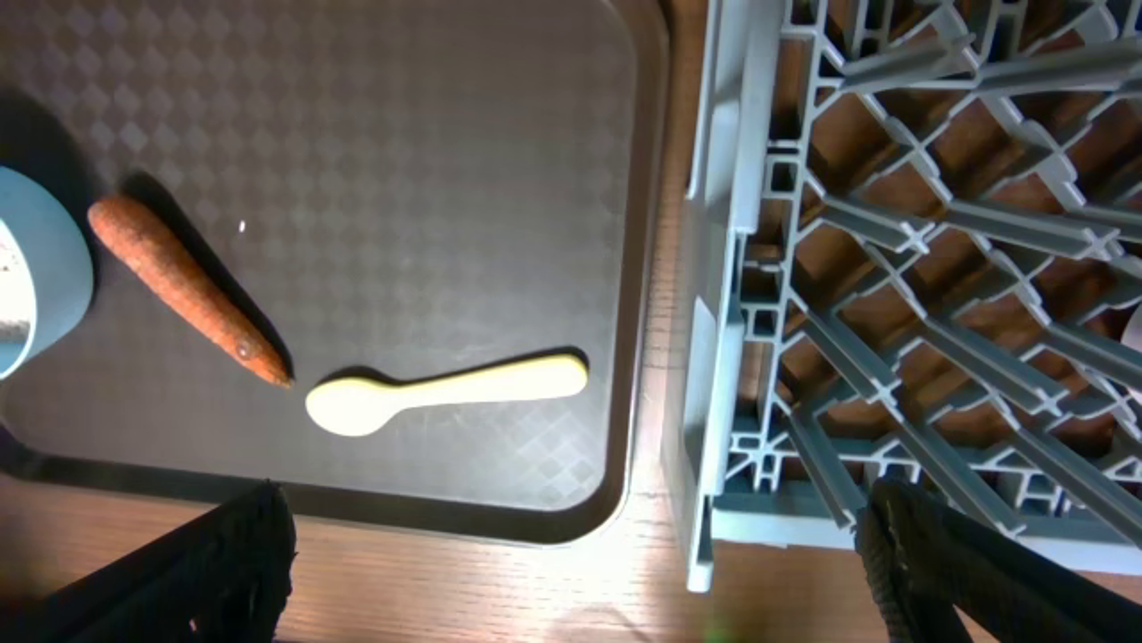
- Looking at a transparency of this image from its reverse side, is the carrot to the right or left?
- right
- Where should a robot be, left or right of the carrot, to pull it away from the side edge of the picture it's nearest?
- right
